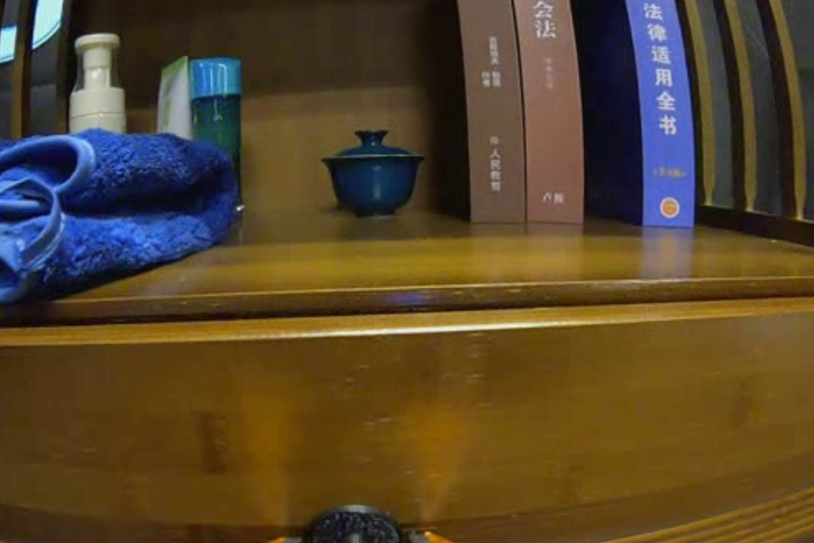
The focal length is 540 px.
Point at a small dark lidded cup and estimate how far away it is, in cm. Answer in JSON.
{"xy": [374, 173], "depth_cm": 35.6}
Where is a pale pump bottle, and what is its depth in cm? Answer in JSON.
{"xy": [97, 84], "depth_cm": 32.9}
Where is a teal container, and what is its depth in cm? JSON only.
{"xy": [216, 101], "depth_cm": 33.8}
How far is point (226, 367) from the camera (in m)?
0.13
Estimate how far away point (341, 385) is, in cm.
13.6
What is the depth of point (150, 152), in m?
0.19
